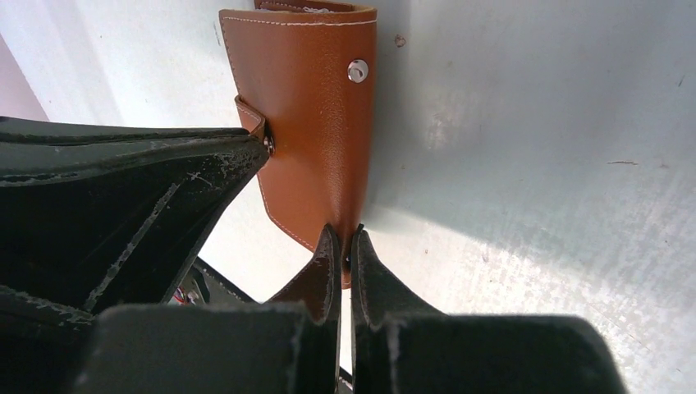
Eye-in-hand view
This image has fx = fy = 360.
depth at the surface at (441, 254)	15 centimetres
the surface at (441, 254) ↔ the surface at (10, 223) distance	14 centimetres
depth gap the surface at (73, 105) vs the surface at (640, 191)	30 centimetres
the surface at (141, 175) z distance from camera	11 centimetres
depth to the surface at (514, 162)	11 centimetres
sensor-to-surface at (374, 288) distance	9 centimetres
Euclidean the surface at (73, 105)–the surface at (374, 288)	46 centimetres
the surface at (10, 223) depth estimate	8 centimetres
